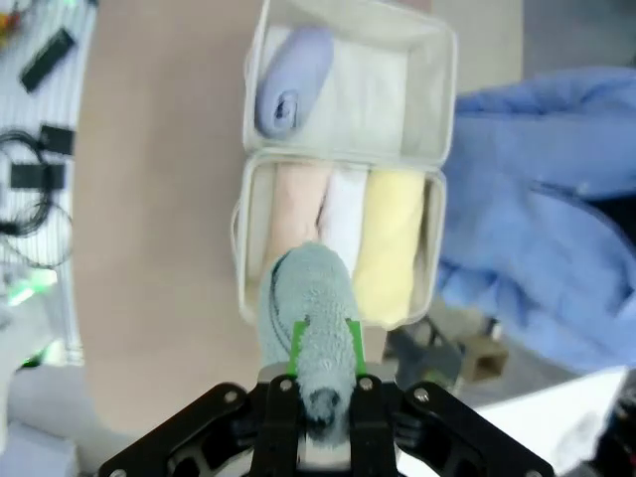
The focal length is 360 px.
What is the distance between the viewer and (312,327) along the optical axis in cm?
13.4

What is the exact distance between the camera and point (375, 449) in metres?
0.08

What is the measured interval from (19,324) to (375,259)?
0.70 meters

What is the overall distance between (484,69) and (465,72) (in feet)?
0.41

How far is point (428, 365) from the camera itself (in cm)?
132.3

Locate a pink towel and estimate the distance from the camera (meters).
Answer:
(288,224), 0.515 meters

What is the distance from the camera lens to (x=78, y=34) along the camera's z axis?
0.54 metres

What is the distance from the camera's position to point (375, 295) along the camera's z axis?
0.51m

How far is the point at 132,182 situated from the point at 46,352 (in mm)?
519

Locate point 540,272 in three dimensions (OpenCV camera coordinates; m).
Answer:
(0.335, 0.039, 0.476)

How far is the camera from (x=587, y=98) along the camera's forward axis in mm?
442

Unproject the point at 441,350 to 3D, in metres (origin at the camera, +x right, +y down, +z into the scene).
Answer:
(0.508, 0.427, 1.394)

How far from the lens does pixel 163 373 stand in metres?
0.61

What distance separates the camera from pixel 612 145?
363 mm

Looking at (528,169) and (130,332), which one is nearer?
(528,169)

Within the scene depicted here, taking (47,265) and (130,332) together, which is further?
(47,265)

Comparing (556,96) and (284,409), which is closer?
(284,409)

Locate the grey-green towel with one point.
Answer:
(307, 298)

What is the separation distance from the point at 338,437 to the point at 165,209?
529mm
